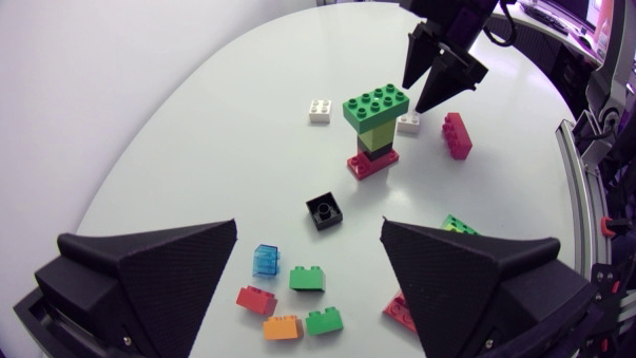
Could you check if the surface at (255, 353) is closer to the camera than 400 millimeters?
Answer:
yep
Check the photo: how much farther is the surface at (177, 128) than the surface at (322, 116)?
Answer:
62 millimeters
is the surface at (425, 211) more distant from the lens than the surface at (420, 126)
Answer:
nope
What depth does the camera see the surface at (248, 78) at?
Answer:
465 millimeters
